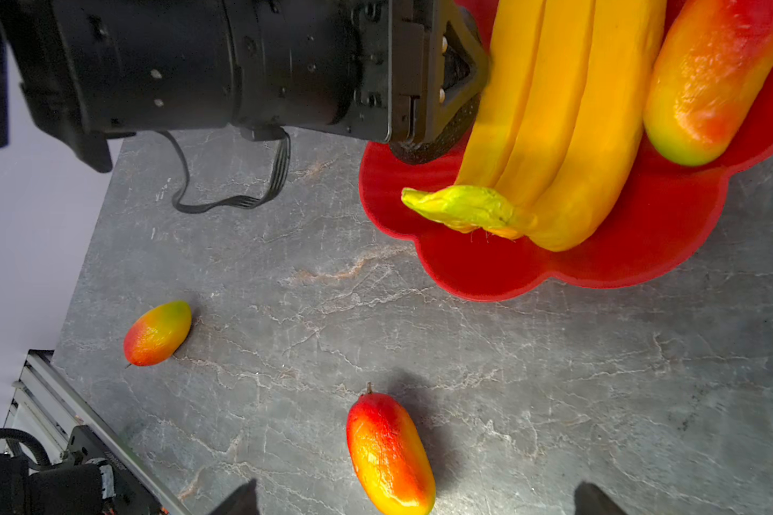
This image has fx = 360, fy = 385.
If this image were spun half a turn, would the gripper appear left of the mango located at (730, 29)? No
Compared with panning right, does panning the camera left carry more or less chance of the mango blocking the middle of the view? Less
